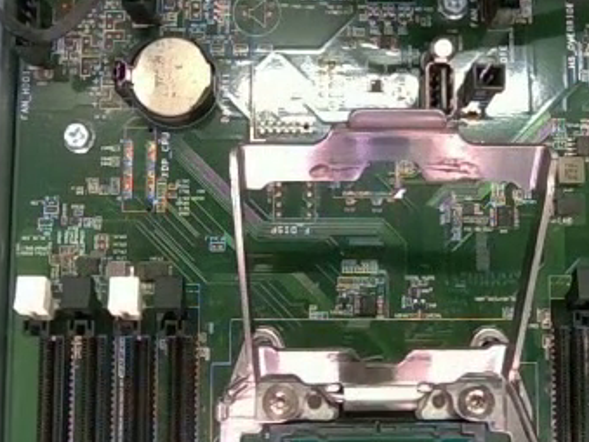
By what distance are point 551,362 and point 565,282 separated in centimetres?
2.0

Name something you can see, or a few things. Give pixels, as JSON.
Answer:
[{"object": "cpu cover", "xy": [393, 154]}]

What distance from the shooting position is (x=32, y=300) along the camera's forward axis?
6.06 inches

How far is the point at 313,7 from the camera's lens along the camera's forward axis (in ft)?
0.59

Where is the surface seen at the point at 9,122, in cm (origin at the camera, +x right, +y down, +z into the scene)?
(-7.1, -2.4, 17.8)

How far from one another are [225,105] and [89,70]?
36 millimetres

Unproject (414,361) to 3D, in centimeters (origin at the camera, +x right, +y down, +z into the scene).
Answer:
(2.8, 3.3, 16.0)

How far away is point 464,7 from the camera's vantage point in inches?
7.02

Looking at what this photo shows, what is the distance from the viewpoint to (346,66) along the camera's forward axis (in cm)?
17.8

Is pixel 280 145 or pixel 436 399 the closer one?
pixel 280 145

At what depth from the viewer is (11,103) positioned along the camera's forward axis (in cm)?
17.9

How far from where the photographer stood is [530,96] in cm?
17.5

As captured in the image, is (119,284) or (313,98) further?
(313,98)

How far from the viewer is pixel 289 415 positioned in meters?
0.16

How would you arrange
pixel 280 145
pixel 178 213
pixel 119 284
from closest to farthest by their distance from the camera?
pixel 280 145
pixel 119 284
pixel 178 213

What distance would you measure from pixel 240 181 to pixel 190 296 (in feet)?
0.17

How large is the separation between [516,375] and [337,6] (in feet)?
0.34

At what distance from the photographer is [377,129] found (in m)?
0.12
